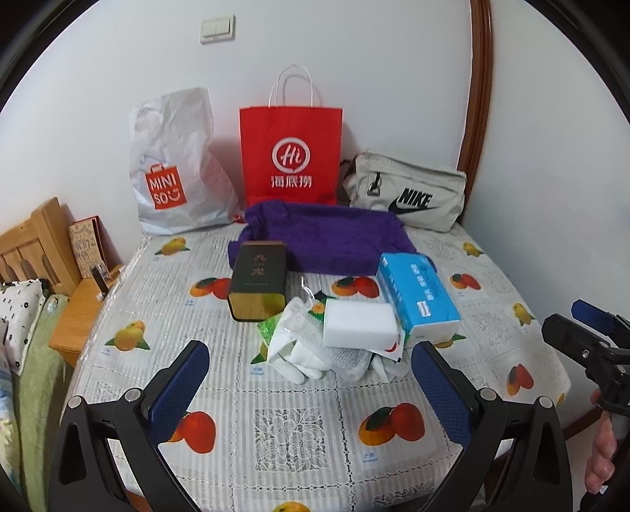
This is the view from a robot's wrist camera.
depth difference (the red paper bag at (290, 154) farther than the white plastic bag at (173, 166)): 0.109 metres
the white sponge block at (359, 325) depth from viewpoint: 0.254 metres
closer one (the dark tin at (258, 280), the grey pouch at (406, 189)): the dark tin
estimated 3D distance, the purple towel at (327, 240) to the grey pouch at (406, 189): 0.251 metres
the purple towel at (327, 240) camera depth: 0.513 metres
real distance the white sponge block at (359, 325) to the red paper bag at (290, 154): 0.417 metres
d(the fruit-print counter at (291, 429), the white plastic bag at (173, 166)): 0.486 metres
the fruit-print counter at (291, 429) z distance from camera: 0.229 metres
